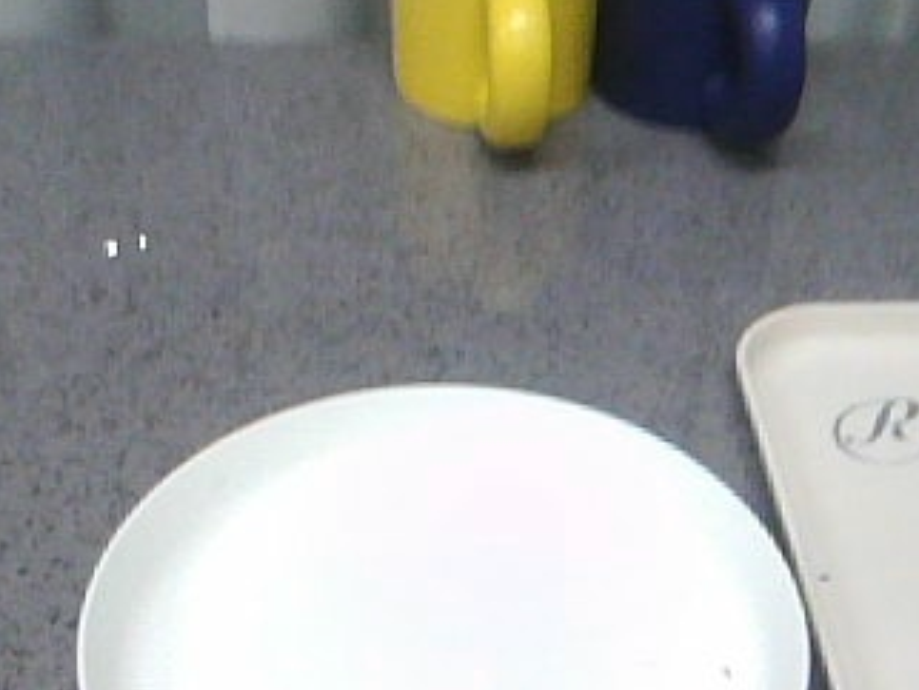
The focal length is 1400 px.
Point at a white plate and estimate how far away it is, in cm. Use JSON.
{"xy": [389, 563], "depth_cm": 39.9}
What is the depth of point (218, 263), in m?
0.51
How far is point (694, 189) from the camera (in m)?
0.56
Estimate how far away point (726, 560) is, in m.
0.39
